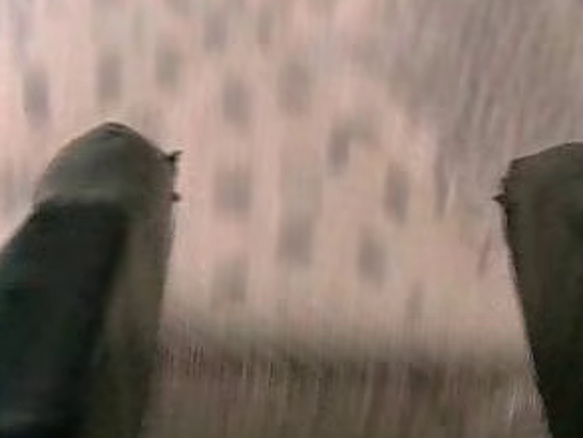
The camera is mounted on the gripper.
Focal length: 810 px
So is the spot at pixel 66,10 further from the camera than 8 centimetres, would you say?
Yep.

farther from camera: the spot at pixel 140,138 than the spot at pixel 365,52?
Nope.

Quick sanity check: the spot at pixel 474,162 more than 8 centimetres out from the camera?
Yep.

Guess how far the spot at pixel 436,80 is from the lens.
About 18.4 centimetres from the camera.

